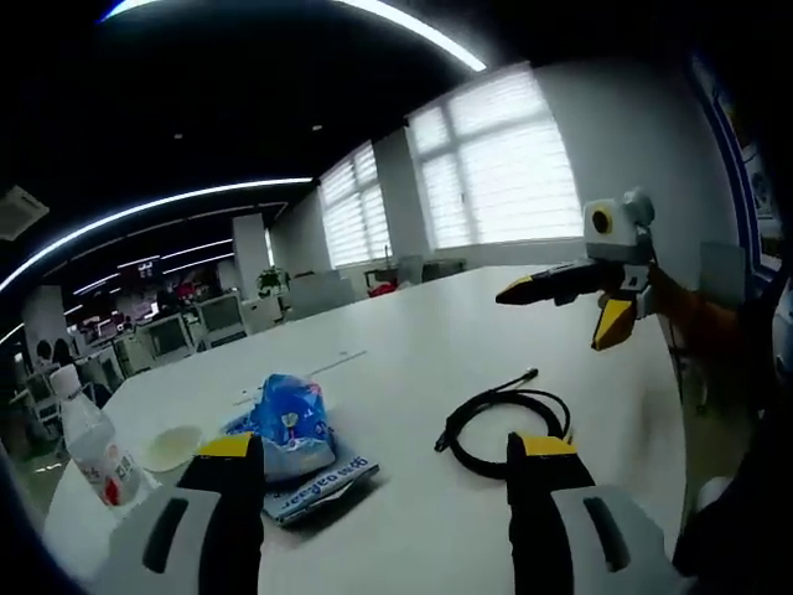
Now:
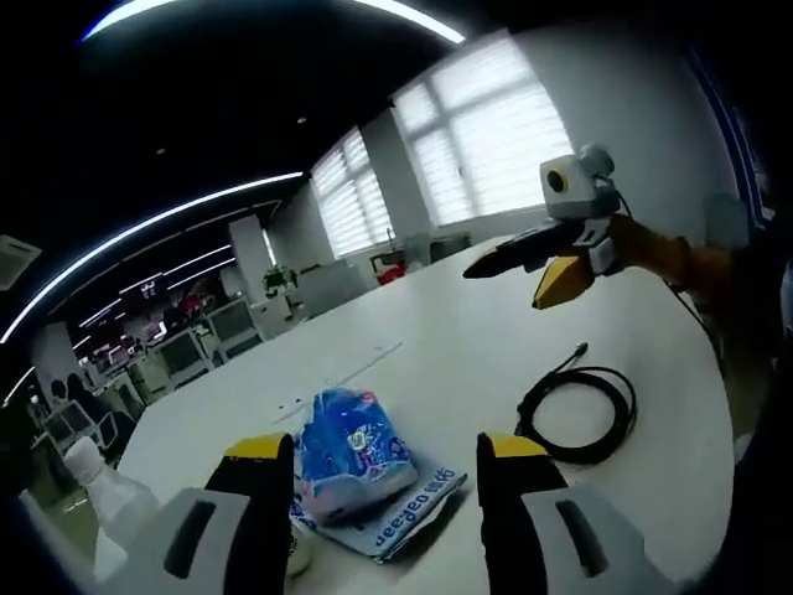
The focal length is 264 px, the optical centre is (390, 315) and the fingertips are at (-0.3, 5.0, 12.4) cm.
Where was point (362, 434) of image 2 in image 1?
[296, 415]
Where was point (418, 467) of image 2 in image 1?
[336, 452]
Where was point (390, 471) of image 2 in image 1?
[307, 447]
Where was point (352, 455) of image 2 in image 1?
[281, 429]
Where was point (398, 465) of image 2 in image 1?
[315, 443]
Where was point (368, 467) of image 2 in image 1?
[290, 440]
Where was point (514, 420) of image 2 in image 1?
[442, 430]
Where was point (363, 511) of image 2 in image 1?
[283, 482]
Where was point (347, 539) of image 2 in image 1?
[265, 503]
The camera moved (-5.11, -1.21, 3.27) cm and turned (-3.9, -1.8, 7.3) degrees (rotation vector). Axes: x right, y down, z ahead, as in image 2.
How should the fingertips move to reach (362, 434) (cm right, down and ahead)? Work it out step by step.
In image 1: (296, 415)
Lens distortion: too large to triangulate
Depth ≈ 22.3 cm
Right of the camera ≈ -2.5 cm
Down from the camera ≈ 10.9 cm
Offset = (right, down, depth) − fingertips = (-2.5, 10.9, 22.3) − (-0.3, 5.0, 12.4) = (-2.2, 5.9, 9.9) cm
Between the fingers? no
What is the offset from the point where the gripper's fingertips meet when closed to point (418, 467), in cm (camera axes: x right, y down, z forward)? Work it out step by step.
In image 1: (336, 452)
Lens distortion: too large to triangulate
Depth ≈ 20.9 cm
Right of the camera ≈ 2.5 cm
Down from the camera ≈ 13.8 cm
Offset = (right, down, depth) − fingertips = (2.5, 13.8, 20.9) − (-0.3, 5.0, 12.4) = (2.8, 8.8, 8.5) cm
Between the fingers? no
